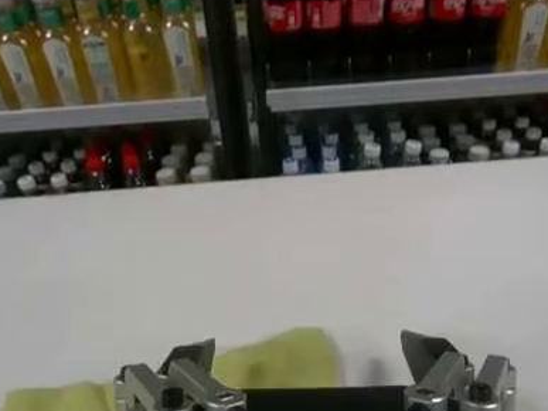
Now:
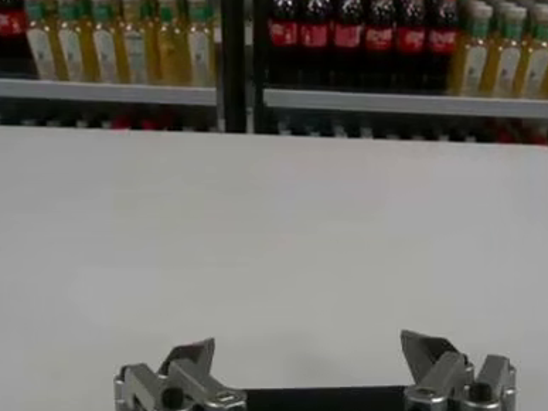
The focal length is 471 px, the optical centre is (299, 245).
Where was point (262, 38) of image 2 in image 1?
[258, 26]
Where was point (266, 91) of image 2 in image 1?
[269, 93]
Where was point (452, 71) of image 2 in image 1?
[503, 39]
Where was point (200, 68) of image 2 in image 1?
[183, 73]
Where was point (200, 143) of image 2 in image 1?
[195, 206]
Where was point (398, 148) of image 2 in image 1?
[505, 176]
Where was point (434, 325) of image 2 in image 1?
out of view
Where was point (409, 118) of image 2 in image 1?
[443, 102]
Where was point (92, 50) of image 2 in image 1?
[45, 66]
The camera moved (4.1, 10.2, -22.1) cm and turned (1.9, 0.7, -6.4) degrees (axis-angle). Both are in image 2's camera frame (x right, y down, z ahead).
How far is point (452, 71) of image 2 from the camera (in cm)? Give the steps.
Same point in image 1: (503, 39)
Lens distortion: small
Without the rotation = (503, 39) rotated by (-1.9, -0.7, 6.4) degrees = (514, 81)
Disparity in x = 514 − 452 = 62 px
Pixels from centre = 514 − 299 = 215 px
Depth = (focal length × move right − pixels from centre × move ahead) / disparity = (471 × 4.1 − 215 × (-22.1)) / 62 = (1931.1 − (-4751.5)) / 62 = 6682.6 / 62 = 107.8 cm
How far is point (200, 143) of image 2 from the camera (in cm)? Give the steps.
Same point in image 1: (195, 206)
Lens distortion: small
Without the rotation = (195, 206) rotated by (-1.9, -0.7, 6.4) degrees = (193, 210)
Disparity in y = 210 − 143 = 67 px
Pixels from centre = 210 − 245 = -35 px
Depth = (focal length × move down − pixels from centre × move ahead) / disparity = (471 × 10.2 − (-35) × (-22.1)) / 67 = (4804.2 − 773.5) / 67 = 4030.7 / 67 = 60.2 cm
